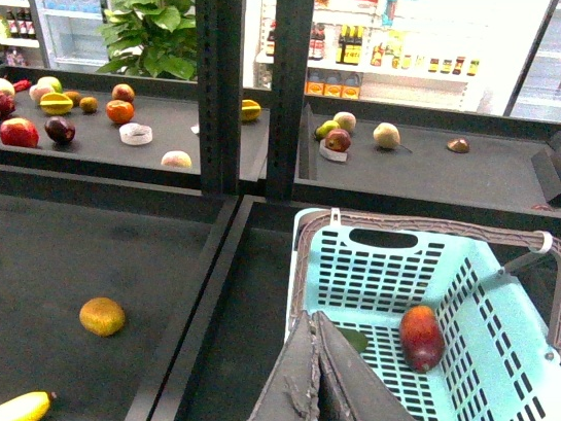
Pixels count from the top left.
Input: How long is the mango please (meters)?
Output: 0.101
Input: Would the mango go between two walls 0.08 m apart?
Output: Yes
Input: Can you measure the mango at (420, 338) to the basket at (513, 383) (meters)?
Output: 0.165
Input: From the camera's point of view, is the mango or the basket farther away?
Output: mango
